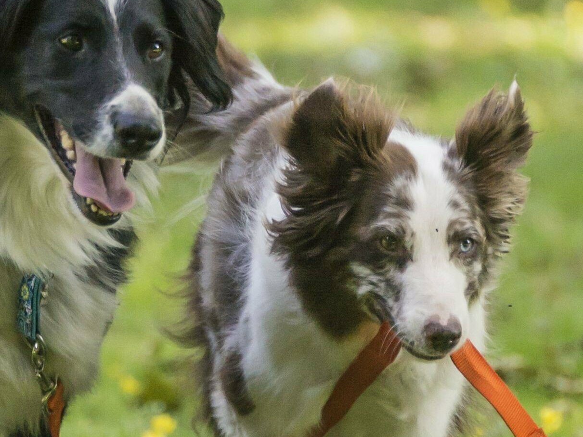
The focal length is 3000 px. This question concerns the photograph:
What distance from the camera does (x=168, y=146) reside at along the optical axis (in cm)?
905

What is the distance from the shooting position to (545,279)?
1596cm

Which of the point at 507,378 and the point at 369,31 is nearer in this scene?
the point at 507,378

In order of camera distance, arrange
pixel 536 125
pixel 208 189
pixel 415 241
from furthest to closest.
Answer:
pixel 536 125 → pixel 208 189 → pixel 415 241

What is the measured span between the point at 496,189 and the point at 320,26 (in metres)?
14.9

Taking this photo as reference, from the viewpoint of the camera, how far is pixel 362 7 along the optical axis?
24.7 metres

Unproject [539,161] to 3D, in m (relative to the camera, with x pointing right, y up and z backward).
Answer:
(1.59, 0.36, -19.29)

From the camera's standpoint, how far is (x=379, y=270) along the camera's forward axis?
809 cm

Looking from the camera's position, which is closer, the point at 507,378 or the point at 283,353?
the point at 283,353

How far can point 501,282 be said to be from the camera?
1186cm

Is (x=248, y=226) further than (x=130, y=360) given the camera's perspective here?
No

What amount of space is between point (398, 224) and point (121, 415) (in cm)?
548

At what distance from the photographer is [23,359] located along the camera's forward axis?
844 centimetres

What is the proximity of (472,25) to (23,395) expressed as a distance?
15237 mm

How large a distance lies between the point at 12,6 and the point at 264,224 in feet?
4.60

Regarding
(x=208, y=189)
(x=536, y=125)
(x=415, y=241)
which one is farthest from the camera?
(x=536, y=125)

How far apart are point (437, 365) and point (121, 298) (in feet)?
5.52

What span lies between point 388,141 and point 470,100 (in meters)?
11.7

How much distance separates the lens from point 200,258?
33.1ft

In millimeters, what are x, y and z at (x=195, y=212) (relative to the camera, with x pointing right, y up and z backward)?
(-357, 22, -11120)

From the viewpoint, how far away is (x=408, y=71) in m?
21.6

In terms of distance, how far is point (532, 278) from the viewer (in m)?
16.1

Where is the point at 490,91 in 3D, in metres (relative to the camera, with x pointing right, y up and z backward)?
(0.59, 0.38, -8.88)
